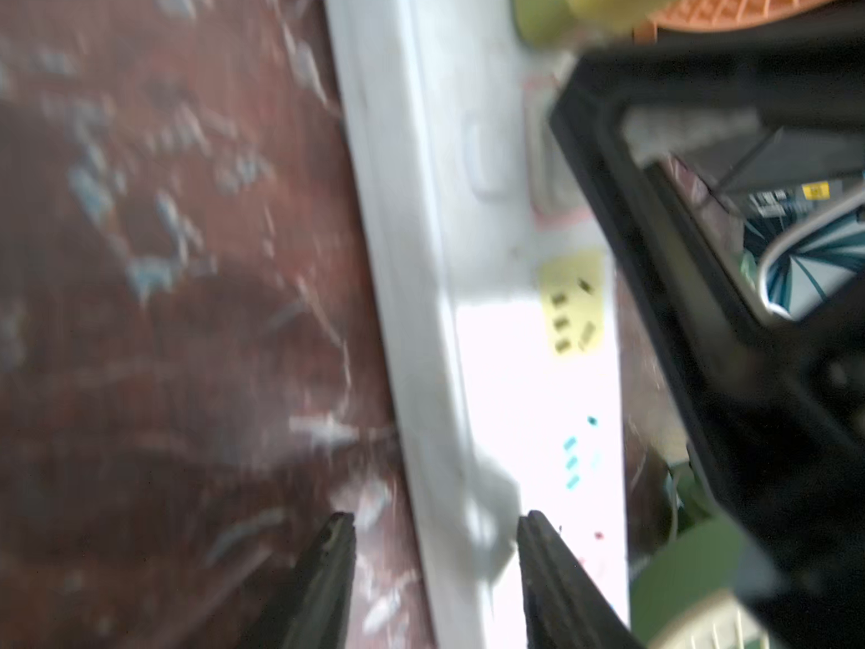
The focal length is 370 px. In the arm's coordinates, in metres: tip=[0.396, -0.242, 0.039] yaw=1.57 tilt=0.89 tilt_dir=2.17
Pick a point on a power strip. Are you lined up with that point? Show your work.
Power strip: pixel (509, 375)
Spot straight below the gripper: (432, 524)
Gap right in the image ≈ 0.014 m
Gap up in the image ≈ 0.036 m
Image right, in the arm's axes = (cos(yaw), sin(yaw)) = (cos(1.57), sin(1.57)) = (0.001, 1.000)
Image up, in the arm's axes = (-sin(yaw), cos(yaw)) = (-1.000, 0.001)
Move = gap right × image right + gap up × image up = 0.014 × (0.001, 1.000) + 0.036 × (-1.000, 0.001) = (-0.036, 0.014) m
Target = tip + move = (0.396, -0.242) + (-0.036, 0.014) = (0.360, -0.228) m
Length of the move = √((-0.036)² + 0.014²) = 0.039 m
Lined up (within 0.02 m)? 0.039 ≥ 0.02, so no
